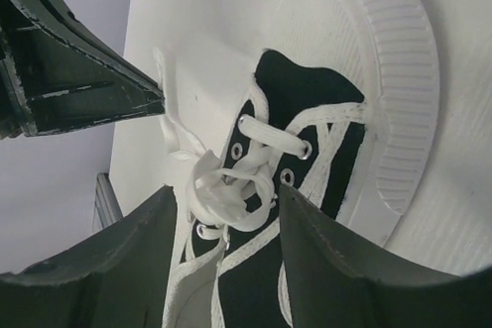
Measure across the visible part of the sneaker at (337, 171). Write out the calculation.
Actual span ≈ 10.0 cm
Opposite edges: (193, 168), (421, 174)
Span in pixels = √((421 - 193)² + (174 - 168)²) = 228 px
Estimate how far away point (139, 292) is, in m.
0.085
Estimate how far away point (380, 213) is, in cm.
16.1
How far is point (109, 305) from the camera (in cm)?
6.5
